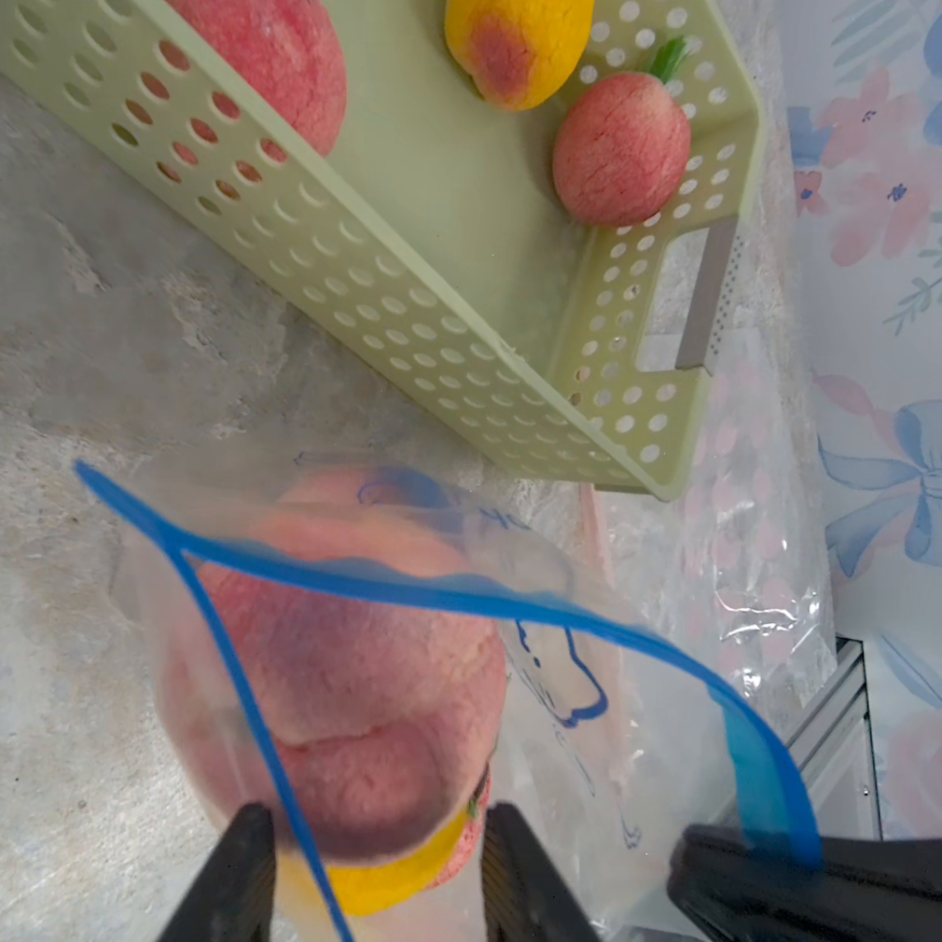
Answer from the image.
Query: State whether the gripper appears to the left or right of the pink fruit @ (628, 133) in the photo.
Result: left
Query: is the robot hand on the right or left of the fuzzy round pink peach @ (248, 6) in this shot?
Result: right
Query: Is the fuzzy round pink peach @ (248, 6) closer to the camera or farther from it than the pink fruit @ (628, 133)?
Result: closer
